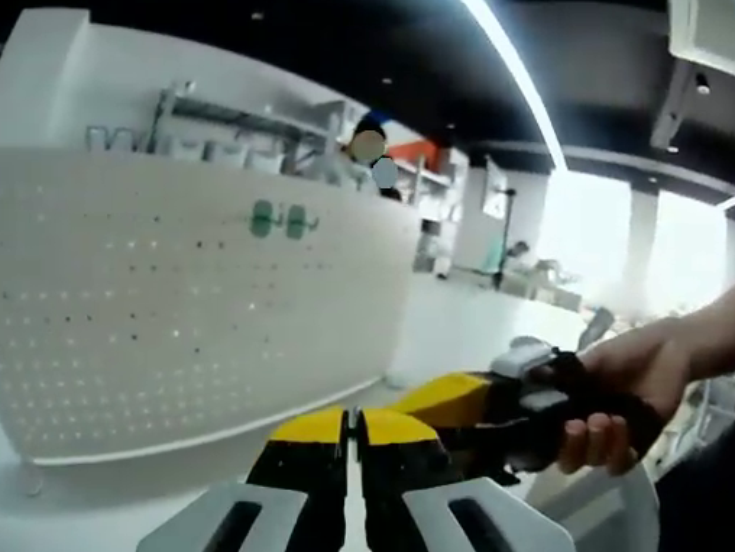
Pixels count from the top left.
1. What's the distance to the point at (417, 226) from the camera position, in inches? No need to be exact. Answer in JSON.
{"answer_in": 24}
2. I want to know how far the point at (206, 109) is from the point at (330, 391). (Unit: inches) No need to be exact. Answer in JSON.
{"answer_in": 93}
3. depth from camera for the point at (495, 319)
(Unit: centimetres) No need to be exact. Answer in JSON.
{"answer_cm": 126}
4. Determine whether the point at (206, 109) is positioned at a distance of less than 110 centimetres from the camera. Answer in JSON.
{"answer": false}
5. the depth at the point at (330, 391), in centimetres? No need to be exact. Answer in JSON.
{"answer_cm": 53}
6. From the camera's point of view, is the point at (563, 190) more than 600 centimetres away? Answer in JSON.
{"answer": false}
